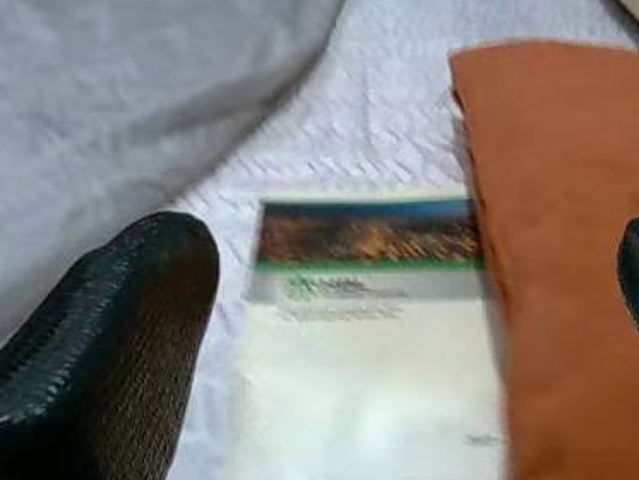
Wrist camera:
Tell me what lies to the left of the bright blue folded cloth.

The folded cloth is orange-brown, not blue; a mostly white booklet or pad lies to its left.

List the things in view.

A white booklet or notepad with a picture strip, a folded orange-brown cloth, grey and white fabric, and dark gripper fingers are in view.

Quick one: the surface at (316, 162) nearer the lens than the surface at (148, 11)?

Yes

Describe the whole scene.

A mostly white booklet or pad with a dark picture band across its top lies on a white textured cloth. A folded orange-brown piece of material overlaps its right side, and smooth grey fabric fills the upper left. Dark gripper fingers reach in from the left and right edges, and the image is somewhat blurry.

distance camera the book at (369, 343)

456 mm

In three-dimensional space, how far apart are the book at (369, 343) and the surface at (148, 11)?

615 mm

